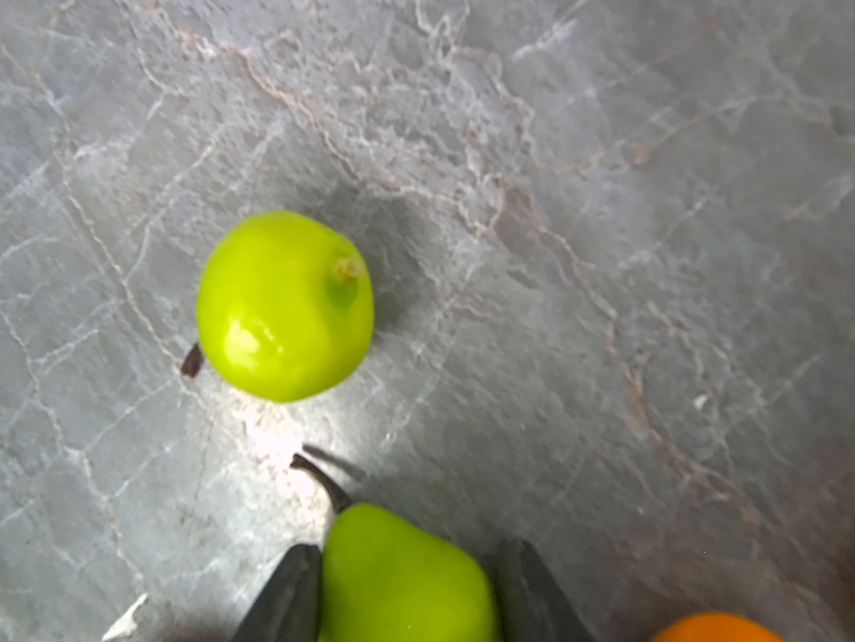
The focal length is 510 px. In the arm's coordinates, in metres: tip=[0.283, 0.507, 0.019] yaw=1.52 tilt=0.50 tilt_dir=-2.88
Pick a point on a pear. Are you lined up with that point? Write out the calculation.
Pear: pixel (403, 619)
Where the gripper would land: (410, 568)
Offset right in the image ≈ 0.002 m
Offset up in the image ≈ 0.003 m
Image right, in the arm's axes = (cos(yaw), sin(yaw)) = (cos(1.52), sin(1.52)) = (0.051, 0.999)
Image up, in the arm's axes = (-sin(yaw), cos(yaw)) = (-0.999, 0.051)
Move = offset right × image right + offset up × image up = 0.002 × (0.051, 0.999) + 0.003 × (-0.999, 0.051) = (-0.003, 0.002) m
Target = tip + move = (0.283, 0.507) + (-0.003, 0.002) = (0.280, 0.509) m
Length of the move = √((-0.003)² + 0.002²) = 0.004 m
Lined up (within 0.02 m)? 0.004 < 0.02, so yes
